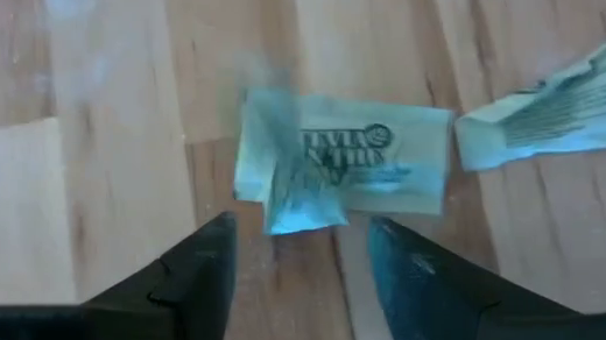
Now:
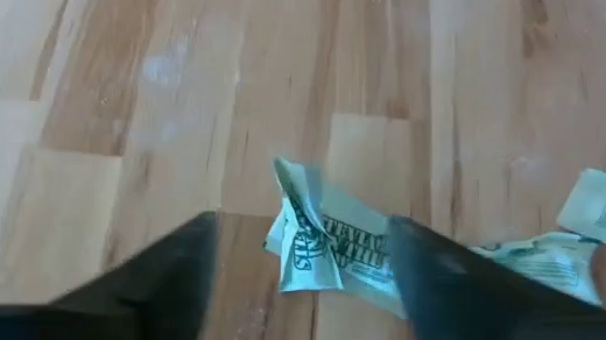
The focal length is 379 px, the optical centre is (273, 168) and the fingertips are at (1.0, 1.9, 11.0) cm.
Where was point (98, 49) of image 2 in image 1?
out of view
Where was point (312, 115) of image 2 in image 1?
out of view
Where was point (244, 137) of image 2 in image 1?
[190, 49]
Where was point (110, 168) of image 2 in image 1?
[46, 133]
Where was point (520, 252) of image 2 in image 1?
[574, 81]
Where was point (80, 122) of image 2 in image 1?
out of view
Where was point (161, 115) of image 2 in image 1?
[85, 53]
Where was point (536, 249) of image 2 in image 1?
[596, 70]
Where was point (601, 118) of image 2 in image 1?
out of view
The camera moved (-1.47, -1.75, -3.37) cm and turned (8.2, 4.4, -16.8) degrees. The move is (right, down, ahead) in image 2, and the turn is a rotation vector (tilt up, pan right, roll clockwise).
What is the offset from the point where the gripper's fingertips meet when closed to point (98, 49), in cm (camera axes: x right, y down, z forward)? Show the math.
In image 1: out of view, so can't triangulate
Estimated depth ≈ 17.5 cm
Right of the camera ≈ -8.2 cm
Down from the camera ≈ -5.6 cm
Offset = (right, down, depth) - fingertips = (-8.2, -5.6, 17.5) - (1.0, 1.9, 11.0) = (-9.2, -7.5, 6.5) cm
Between the fingers? no
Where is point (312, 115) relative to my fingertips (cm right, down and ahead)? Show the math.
In image 1: out of view, so can't triangulate
Estimated depth ≈ 16.7 cm
Right of the camera = (x - centre x) * depth / focal length = (312 - 273) * 16.7 / 379 = 1.7 cm
Down from the camera = (y - centre y) * depth / focal length = (115 - 168) * 16.7 / 379 = -2.3 cm
Offset = (right, down, depth) - fingertips = (1.7, -2.3, 16.7) - (1.0, 1.9, 11.0) = (0.7, -4.2, 5.7) cm
Between the fingers? no
